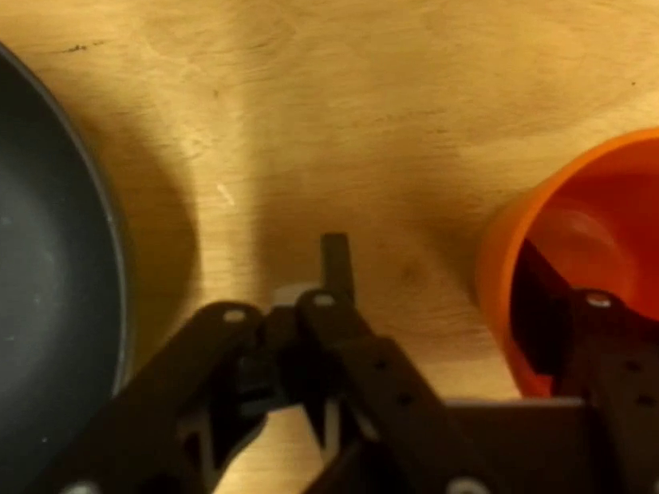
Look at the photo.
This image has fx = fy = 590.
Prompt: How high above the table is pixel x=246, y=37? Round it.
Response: Approx. 0 centimetres

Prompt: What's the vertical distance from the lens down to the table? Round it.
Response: Approx. 21 centimetres

